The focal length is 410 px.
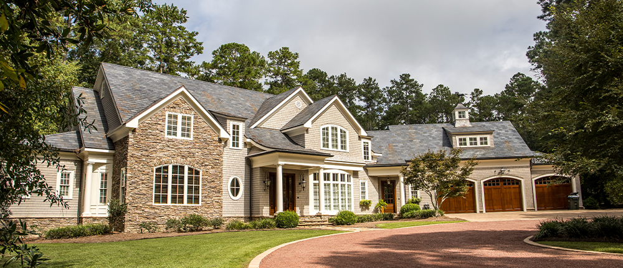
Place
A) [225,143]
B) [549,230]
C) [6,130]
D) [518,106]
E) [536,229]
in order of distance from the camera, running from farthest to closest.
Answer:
[518,106]
[225,143]
[536,229]
[549,230]
[6,130]

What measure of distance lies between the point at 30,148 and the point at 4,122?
1099mm

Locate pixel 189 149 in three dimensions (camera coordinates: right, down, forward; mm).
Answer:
(-5452, 683, 18172)

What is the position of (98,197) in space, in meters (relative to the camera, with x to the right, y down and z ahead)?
(-9.26, 2.77, 17.61)

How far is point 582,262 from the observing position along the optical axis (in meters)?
7.78

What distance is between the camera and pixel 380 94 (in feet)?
207

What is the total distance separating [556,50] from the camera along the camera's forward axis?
12.4 m

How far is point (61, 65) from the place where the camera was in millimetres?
27594

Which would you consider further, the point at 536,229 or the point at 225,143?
the point at 225,143

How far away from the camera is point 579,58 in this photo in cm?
1145

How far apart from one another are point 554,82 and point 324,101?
12.0 meters

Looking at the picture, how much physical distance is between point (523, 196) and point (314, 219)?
16.3m

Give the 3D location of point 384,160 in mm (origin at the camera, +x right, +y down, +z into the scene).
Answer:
(5076, 1852, 28391)

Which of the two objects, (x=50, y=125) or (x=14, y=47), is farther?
(x=50, y=125)

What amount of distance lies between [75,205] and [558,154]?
18534 mm

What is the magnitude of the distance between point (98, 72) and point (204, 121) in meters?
7.26

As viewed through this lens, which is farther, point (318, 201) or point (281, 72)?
point (281, 72)

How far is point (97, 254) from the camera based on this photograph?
976cm

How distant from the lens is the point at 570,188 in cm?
2883

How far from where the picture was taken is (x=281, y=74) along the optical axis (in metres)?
44.9

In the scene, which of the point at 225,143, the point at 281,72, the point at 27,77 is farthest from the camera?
the point at 281,72

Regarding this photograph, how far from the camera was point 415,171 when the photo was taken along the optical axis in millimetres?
22656

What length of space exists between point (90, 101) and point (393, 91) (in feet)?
169
